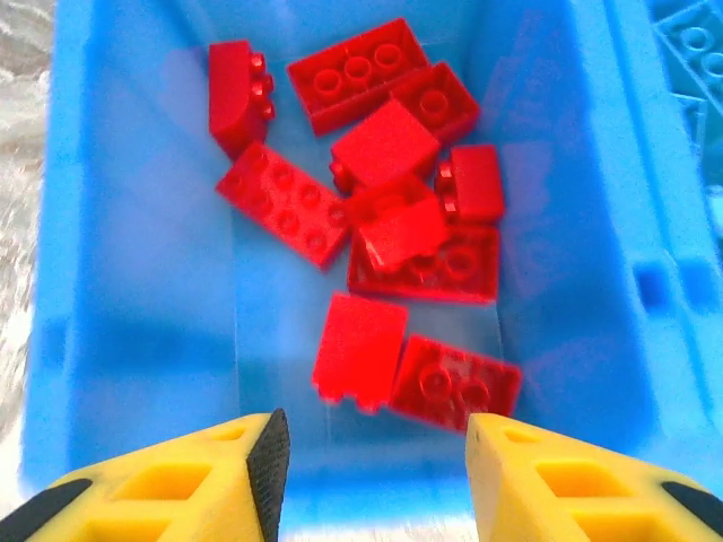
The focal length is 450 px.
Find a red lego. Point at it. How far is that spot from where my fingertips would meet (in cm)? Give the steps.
Where the fingertips would meet: at (373, 438), depth ≈ 9.3 cm
Red lego: at (342, 81), depth ≈ 21.3 cm
Forward = object depth − fingertip depth = 21.3 − 9.3 = 12.0 cm
Right of the fingertips ≈ -1.3 cm
Down from the fingertips ≈ -12.7 cm
Total distance = √(forward² + right² + down²) = √(12.0² + (-1.3)² + (-12.7)²) = 17.5 cm
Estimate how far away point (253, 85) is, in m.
0.209
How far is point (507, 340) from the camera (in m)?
0.195
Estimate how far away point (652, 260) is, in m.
0.101
